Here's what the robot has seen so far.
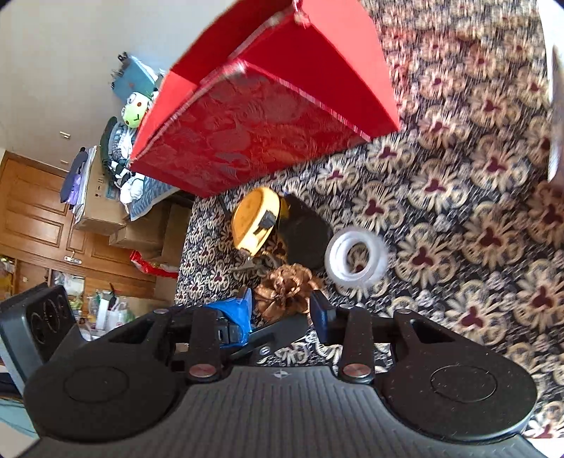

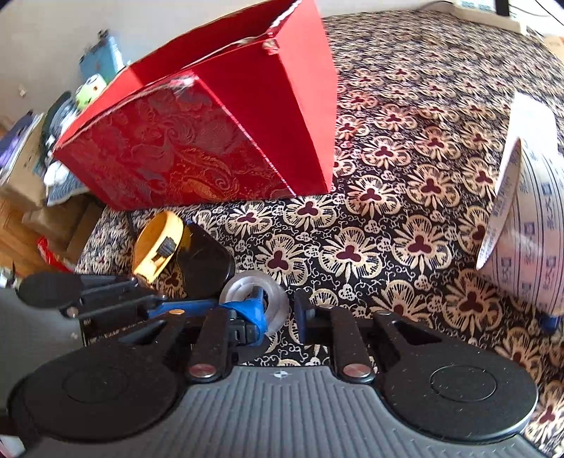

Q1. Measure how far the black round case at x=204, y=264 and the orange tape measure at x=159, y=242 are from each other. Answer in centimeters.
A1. Approximately 4.2 cm.

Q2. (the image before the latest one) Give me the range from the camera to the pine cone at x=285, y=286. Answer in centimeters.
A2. 17.1 cm from the camera.

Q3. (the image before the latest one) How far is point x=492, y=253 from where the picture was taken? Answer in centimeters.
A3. Depth: 11.3 cm.

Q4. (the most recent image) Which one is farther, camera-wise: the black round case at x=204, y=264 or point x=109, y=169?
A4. Point x=109, y=169, I'd say.

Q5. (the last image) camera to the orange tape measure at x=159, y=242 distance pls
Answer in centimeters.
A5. It's 18.7 cm away.

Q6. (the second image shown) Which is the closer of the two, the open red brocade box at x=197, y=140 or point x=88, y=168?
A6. Going with the open red brocade box at x=197, y=140.

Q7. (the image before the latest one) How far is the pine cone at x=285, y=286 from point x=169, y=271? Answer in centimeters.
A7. The distance is about 157.1 cm.

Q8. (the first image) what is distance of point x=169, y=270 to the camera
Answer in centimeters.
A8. Roughly 154.2 cm.

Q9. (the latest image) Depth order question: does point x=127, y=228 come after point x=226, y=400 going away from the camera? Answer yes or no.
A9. yes

